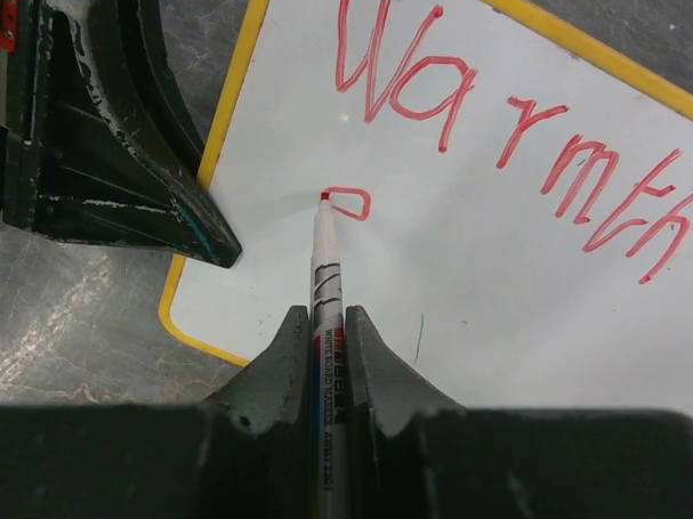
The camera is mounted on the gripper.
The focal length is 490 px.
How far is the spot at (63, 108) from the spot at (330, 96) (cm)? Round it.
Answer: roughly 8 centimeters
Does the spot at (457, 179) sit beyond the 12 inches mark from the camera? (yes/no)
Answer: no
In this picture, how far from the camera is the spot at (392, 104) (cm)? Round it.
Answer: roughly 17 centimeters
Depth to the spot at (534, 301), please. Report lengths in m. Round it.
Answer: roughly 0.21 meters
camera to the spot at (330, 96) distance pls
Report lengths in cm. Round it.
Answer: roughly 17 centimeters
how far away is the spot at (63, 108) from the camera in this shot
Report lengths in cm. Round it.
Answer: roughly 14 centimeters
